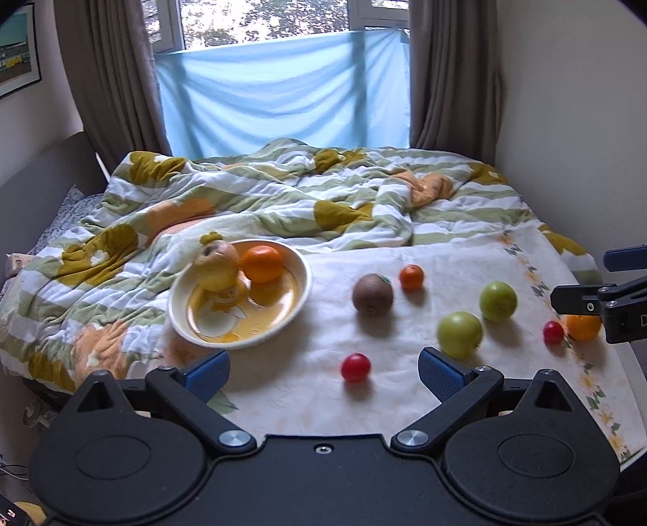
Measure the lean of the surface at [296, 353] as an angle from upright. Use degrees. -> 90
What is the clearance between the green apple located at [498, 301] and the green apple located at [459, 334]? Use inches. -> 1.8
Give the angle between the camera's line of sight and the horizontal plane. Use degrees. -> 41
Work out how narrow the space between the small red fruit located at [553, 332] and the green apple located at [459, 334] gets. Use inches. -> 4.4
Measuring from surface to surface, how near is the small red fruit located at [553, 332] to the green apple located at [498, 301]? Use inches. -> 2.0
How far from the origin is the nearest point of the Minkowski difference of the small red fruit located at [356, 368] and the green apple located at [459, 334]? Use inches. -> 3.1
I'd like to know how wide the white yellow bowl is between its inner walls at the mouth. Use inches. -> 7.0
